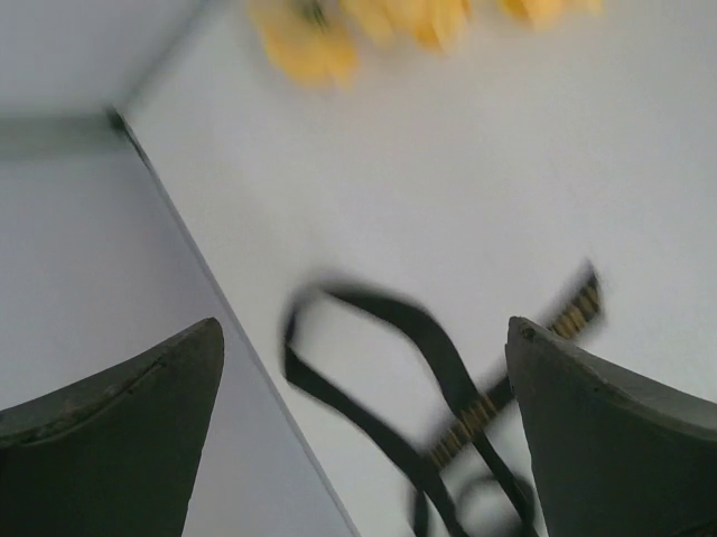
If I'm looking through this camera, how far away is pixel (49, 54)? Reply in plain English.
The depth of pixel (49, 54) is 36.3 centimeters.
Under 20 centimeters from the camera, pixel (243, 190)?
no
Need the closer of pixel (313, 416) and pixel (711, 122) to the camera. Reply in plain English.
Depth-wise, of pixel (313, 416) and pixel (711, 122), the nearer is pixel (711, 122).
Work out how far pixel (513, 76) is from the camera's viewpoint. Reply in plain English.
The depth of pixel (513, 76) is 26.7 centimeters.
How far is pixel (660, 224) from where the picture was taken? Reply in plain English.
The distance from the camera to pixel (660, 224) is 25.0 centimeters.
Depth of pixel (364, 281) from the viewer? Reply in plain English.
The camera sees pixel (364, 281) at a depth of 35.7 centimeters.
How far apart, point to point, are pixel (313, 416) and pixel (513, 76)? Reply in plain English.
Taking depth into account, pixel (313, 416) and pixel (513, 76) are 31.5 centimeters apart.
